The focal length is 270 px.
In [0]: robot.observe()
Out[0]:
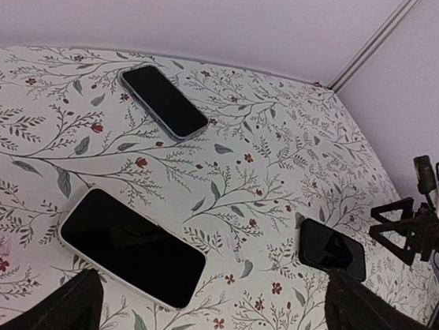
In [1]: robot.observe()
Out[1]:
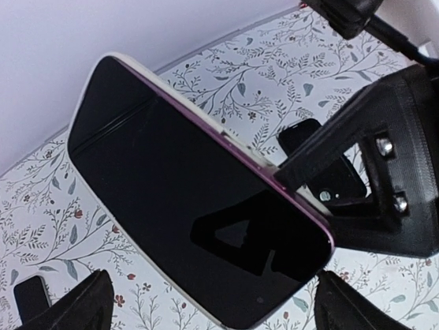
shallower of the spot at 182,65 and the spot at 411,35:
spot at 411,35
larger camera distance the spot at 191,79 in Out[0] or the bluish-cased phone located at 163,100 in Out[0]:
spot at 191,79 in Out[0]
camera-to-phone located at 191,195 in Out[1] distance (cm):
11.2
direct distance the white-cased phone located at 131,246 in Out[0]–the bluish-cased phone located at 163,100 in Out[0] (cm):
22.1
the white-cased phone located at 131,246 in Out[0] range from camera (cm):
25.0
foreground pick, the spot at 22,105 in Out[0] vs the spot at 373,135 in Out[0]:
spot at 22,105 in Out[0]
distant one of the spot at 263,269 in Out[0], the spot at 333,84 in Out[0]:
spot at 333,84 in Out[0]
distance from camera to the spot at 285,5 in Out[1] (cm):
56.7
